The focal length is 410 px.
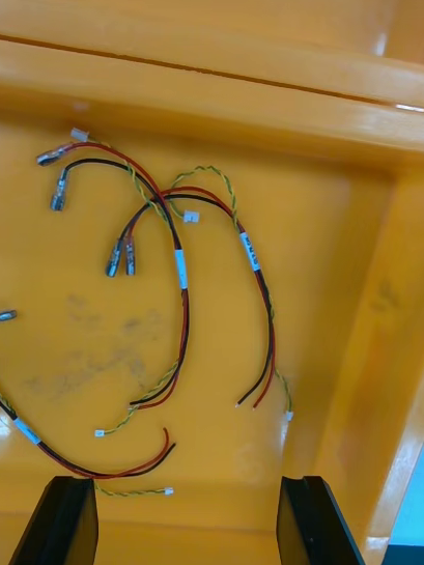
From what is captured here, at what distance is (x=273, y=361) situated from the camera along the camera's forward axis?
0.857 ft

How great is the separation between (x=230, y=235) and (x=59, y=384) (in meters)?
0.139

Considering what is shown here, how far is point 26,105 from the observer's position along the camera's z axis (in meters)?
0.184

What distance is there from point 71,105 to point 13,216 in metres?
0.079

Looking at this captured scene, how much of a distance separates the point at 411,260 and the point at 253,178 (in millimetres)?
93

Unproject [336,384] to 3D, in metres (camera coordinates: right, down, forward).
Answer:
(0.081, 0.067, 0.271)

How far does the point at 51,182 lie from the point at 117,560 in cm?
24.3

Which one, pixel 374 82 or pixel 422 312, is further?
pixel 422 312

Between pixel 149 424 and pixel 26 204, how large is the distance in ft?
0.509

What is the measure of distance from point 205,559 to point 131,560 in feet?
0.169

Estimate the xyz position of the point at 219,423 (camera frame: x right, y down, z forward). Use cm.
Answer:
(0.5, 9.4, 27.0)

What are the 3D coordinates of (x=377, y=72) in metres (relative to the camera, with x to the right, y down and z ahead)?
(0.062, -0.079, 0.157)

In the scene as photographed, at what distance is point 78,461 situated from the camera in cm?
26.6

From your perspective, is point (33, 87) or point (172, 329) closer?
point (33, 87)

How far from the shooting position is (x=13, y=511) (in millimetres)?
272

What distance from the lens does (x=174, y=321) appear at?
9.67 inches

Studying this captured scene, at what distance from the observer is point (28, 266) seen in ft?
0.740

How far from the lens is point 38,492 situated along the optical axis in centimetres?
27.0

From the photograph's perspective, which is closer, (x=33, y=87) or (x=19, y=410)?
(x=33, y=87)

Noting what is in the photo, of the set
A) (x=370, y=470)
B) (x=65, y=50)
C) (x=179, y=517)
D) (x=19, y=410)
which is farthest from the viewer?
(x=179, y=517)

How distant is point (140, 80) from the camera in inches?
5.86

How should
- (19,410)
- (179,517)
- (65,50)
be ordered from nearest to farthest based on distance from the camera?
(65,50), (19,410), (179,517)

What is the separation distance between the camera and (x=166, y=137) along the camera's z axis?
21.4 centimetres
